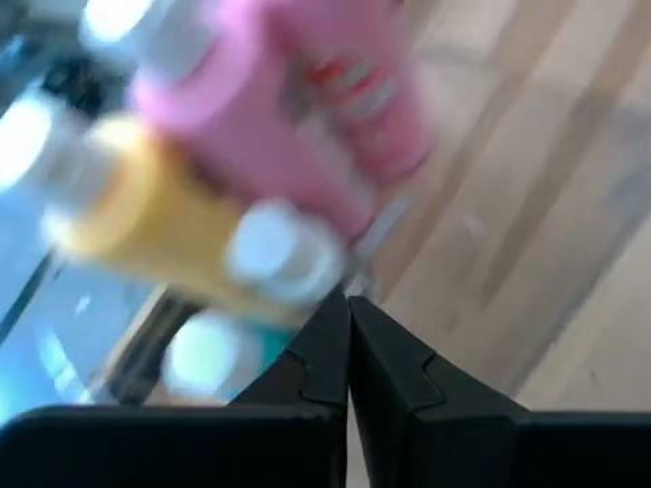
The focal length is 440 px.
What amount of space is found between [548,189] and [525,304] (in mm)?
59

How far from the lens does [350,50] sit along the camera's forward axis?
15.6cm

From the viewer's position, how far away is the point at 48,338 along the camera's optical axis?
1.542 metres

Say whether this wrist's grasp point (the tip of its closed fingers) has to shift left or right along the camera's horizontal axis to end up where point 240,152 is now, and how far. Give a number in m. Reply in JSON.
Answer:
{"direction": "left", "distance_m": 0.034}

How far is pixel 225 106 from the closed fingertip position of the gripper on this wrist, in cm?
7.3

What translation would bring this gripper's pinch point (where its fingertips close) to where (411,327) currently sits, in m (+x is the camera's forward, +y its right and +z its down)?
(0.117, 0.038, 0.023)

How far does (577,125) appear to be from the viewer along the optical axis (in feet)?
0.740

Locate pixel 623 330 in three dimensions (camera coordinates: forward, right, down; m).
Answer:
(0.193, 0.128, 0.037)

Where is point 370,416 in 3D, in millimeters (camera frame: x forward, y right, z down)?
(80, 8, 31)

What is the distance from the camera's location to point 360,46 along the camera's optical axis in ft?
0.518

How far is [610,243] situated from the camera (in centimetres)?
20.5

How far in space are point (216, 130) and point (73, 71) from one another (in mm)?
1382

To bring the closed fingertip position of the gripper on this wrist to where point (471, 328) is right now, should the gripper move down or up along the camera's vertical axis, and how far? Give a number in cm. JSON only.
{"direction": "down", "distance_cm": 2.1}

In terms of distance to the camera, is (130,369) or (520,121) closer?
(520,121)

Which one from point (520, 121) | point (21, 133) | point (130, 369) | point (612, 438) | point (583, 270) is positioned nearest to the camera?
point (612, 438)

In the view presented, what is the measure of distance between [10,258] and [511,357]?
214.9 cm

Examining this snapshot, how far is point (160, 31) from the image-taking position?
0.372 feet

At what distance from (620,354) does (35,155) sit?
0.227 m

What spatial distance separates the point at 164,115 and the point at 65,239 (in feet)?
0.159

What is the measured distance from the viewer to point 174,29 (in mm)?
117

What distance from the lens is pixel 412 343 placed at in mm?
79

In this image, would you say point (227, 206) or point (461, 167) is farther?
point (461, 167)

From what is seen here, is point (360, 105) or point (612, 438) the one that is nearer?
point (612, 438)

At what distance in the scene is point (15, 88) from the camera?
4.102 ft

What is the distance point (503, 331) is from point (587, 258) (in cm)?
5.1

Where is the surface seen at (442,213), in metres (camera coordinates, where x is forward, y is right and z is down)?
(0.238, 0.062, -0.016)

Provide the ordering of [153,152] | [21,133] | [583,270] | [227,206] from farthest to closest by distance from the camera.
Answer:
[583,270] > [227,206] > [153,152] > [21,133]
